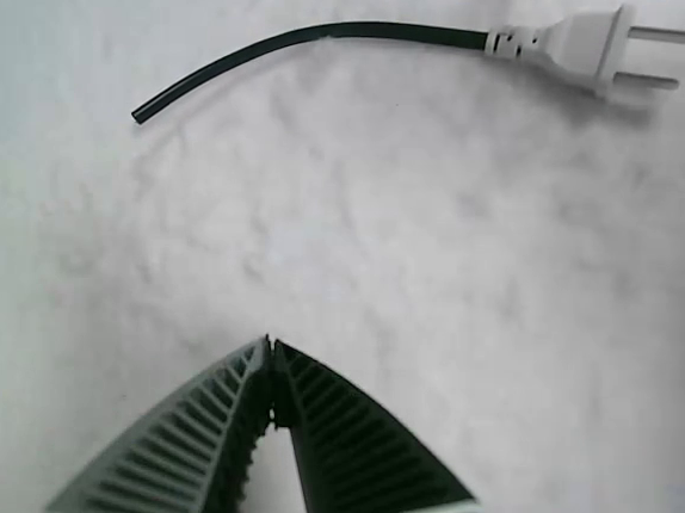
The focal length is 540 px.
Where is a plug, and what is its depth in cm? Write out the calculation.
Position in the image: (580, 49)
Opposite edges: (582, 13), (590, 90)
Size in the image = √((590 − 582)² + (90 − 13)²) = 77 px
Physical size ≈ 1.9 cm
Depth = focal length × physical size / size in the image = 540 × 1.9 / 77 = 13.3 cm
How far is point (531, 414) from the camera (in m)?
0.133
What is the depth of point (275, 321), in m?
0.152
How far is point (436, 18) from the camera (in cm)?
15.2
